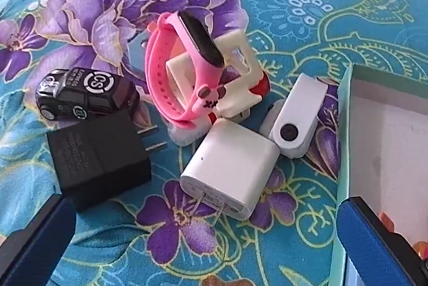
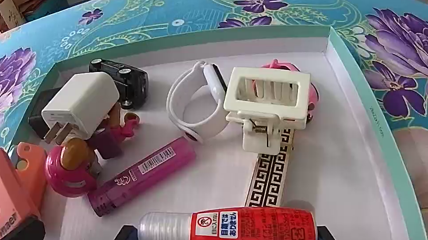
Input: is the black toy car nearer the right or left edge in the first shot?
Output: left
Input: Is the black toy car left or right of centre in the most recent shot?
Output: left
